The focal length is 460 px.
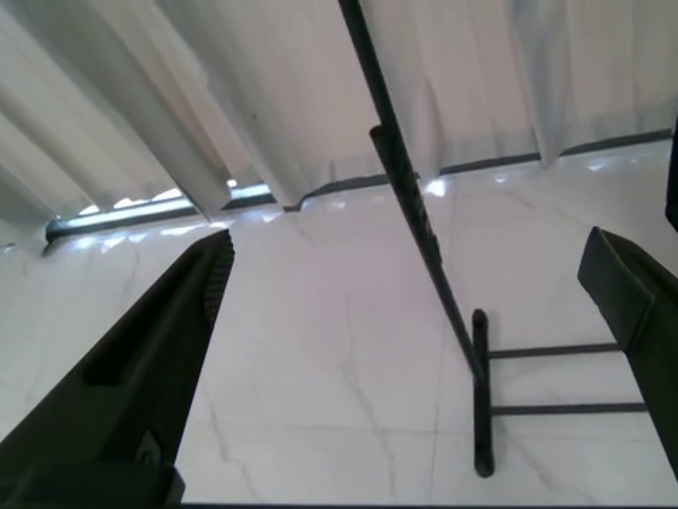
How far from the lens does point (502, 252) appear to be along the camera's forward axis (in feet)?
4.30

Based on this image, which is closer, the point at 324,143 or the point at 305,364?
the point at 305,364

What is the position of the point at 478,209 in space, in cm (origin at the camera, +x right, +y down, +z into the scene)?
(45.4, -14.3, 145.7)

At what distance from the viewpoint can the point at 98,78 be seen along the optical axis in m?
1.52

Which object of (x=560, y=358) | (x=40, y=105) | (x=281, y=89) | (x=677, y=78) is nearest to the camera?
(x=560, y=358)

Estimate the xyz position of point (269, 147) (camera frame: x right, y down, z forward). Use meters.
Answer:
(-0.241, -0.374, 1.636)

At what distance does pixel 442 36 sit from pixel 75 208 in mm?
1896

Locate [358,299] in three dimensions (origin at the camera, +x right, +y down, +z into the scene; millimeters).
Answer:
(63, 138, 1405)

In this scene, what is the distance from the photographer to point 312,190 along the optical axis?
1.81m

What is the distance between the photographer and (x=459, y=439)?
40.13 inches

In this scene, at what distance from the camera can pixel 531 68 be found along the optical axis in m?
1.27

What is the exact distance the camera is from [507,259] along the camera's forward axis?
4.227 feet

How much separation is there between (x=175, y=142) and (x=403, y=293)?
101.7cm

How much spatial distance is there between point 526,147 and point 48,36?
1515mm

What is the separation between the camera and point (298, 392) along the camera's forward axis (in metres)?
1.27

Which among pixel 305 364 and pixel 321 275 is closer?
pixel 305 364

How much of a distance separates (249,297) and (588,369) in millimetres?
1057

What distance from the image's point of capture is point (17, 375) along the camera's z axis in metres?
1.79

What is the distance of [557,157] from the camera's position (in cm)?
144.6

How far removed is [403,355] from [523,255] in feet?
1.47

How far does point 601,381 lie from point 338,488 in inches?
25.41

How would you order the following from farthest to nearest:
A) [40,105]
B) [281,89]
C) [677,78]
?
[40,105], [281,89], [677,78]

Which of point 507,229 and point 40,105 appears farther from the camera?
point 40,105
